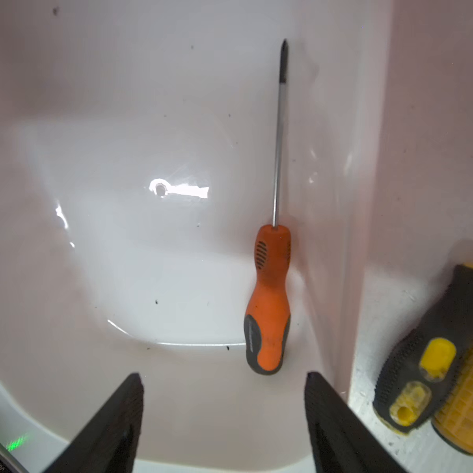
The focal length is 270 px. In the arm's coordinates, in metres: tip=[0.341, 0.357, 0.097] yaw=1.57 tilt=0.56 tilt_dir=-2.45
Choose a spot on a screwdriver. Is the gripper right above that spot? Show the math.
Screwdriver: pixel (267, 314)
Going straight down, the gripper lands at: (267, 332)
Gap right in the image ≈ 0.000 m
Gap up in the image ≈ 0.010 m
Image right, in the arm's axes = (cos(yaw), sin(yaw)) = (cos(1.57), sin(1.57)) = (0.001, 1.000)
Image up, in the arm's axes = (-sin(yaw), cos(yaw)) = (-1.000, 0.001)
Move = gap right × image right + gap up × image up = 0.000 × (0.001, 1.000) + 0.010 × (-1.000, 0.001) = (-0.010, 0.000) m
Goal = tip + move = (0.341, 0.357) + (-0.010, 0.000) = (0.331, 0.357) m
Distance to move = √((-0.010)² + 0.000²) = 0.010 m
Lined up (within 0.02 m)? 0.010 < 0.02, so yes
